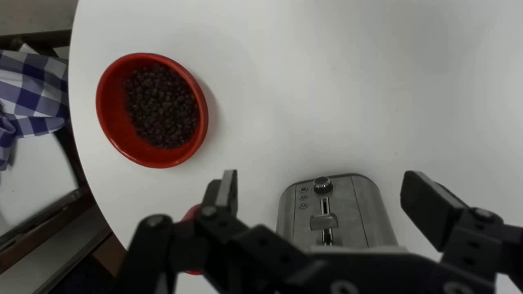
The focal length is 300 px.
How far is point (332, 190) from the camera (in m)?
0.43
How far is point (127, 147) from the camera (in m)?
0.46
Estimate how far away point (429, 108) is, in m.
0.41
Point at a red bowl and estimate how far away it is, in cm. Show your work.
Position in the image: (112, 108)
Endpoints: (108, 66), (194, 152)
Span in the image = √((194 − 108)² + (152 − 66)²) = 122 px
True span ≈ 16.6 cm
Depth = focal length × true span ÷ span in the image = 300 × 16.6 ÷ 122 = 40.8 cm
